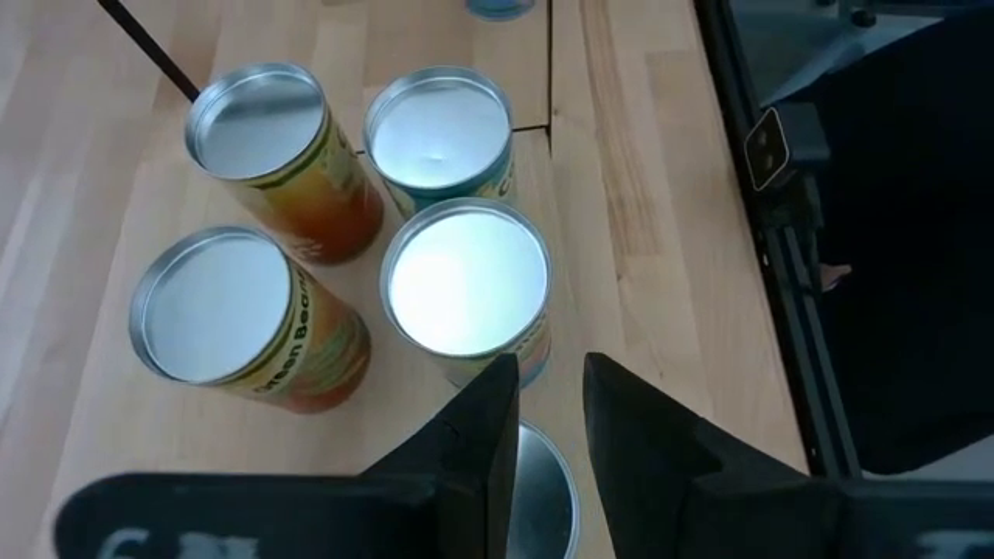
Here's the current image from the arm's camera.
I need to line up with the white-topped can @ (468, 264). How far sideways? Left by 0.024 metres.
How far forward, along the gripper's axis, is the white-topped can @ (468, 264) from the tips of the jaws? 0.098 metres.
